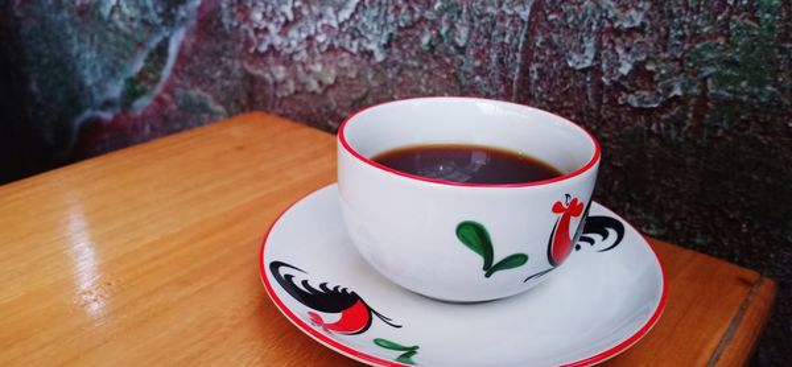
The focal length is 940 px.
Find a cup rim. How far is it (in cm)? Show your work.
Pixel: (467, 184)
Edges: (338, 136), (599, 155)
Span in the image = √((599 - 338)² + (155 - 136)²) = 262 px
Actual span ≈ 8.9 cm
Distance from the camera = focal length × actual span / span in the image = 940 × 8.9 / 262 = 31.9 cm
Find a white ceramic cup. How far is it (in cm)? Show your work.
Pixel: (462, 214)
Edges: (338, 188), (586, 203)
Span in the image = √((586 - 338)² + (203 - 188)²) = 248 px
Actual span ≈ 8.3 cm
Distance from the camera = focal length × actual span / span in the image = 940 × 8.3 / 248 = 31.5 cm
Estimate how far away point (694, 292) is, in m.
0.362
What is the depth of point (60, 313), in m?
0.334
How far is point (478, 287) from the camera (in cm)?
31.7
